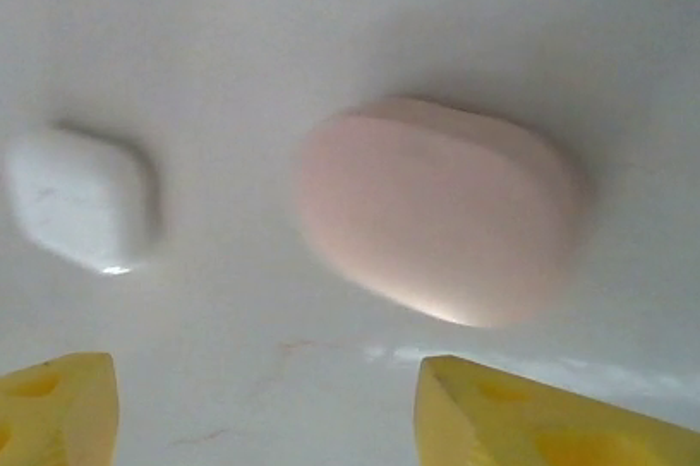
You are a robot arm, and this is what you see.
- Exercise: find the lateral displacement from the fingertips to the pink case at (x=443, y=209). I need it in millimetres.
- Right 35 millimetres
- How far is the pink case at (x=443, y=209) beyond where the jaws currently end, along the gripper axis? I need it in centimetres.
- 4.3 centimetres
